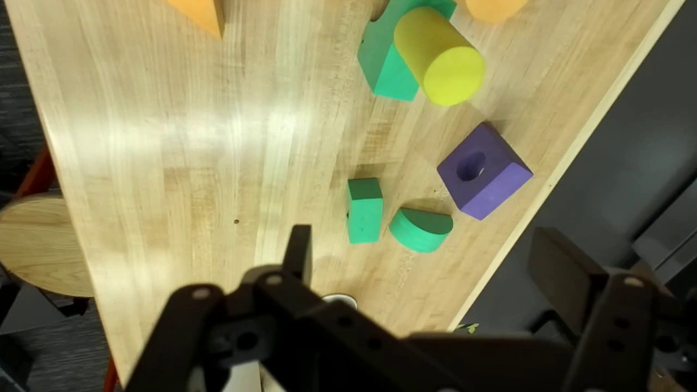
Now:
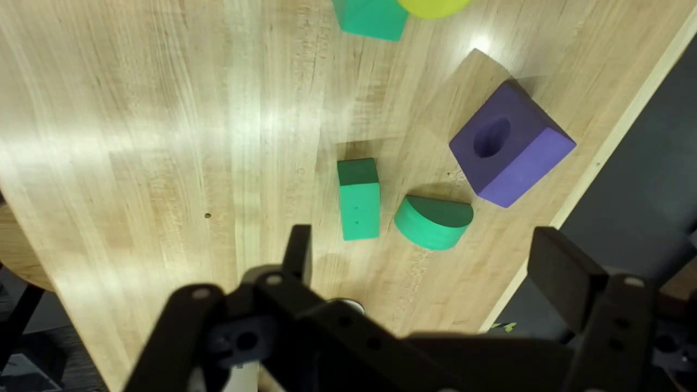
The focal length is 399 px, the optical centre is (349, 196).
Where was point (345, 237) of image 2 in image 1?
[351, 241]
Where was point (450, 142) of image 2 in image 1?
[437, 167]
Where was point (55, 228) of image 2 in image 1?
[104, 230]
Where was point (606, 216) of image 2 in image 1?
[561, 225]
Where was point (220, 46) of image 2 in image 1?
[268, 91]
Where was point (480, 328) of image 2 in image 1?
[452, 320]
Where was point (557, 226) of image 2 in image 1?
[518, 233]
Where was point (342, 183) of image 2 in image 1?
[353, 197]
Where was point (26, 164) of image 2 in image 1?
[92, 177]
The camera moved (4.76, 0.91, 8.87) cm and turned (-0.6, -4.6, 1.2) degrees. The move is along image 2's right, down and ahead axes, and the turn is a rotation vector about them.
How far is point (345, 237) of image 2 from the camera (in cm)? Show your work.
In image 1: (351, 241)
Lens distortion: small
Without the rotation = (351, 241) rotated by (0.6, 4.6, -1.2) degrees = (384, 237)
Disparity in x = 384 - 345 = 39 px
Pixels from centre = 384 - 349 = 35 px
Depth = (focal length * move right - pixels from centre * move ahead) / disparity = (399 * 4.76 - 35 * 8.87) / 39 = (1899.24 - 310.45) / 39 = 1588.79 / 39 = 40.7 cm
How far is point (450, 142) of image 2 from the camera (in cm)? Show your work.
In image 1: (437, 167)
Lens distortion: small
Without the rotation = (437, 167) rotated by (0.6, 4.6, -1.2) degrees = (471, 160)
Disparity in x = 471 - 450 = 21 px
Pixels from centre = 471 - 349 = 122 px
Depth = (focal length * move right - pixels from centre * move ahead) / disparity = (399 * 4.76 - 122 * 8.87) / 21 = (1899.24 - 1082.14) / 21 = 817.1 / 21 = 38.9 cm
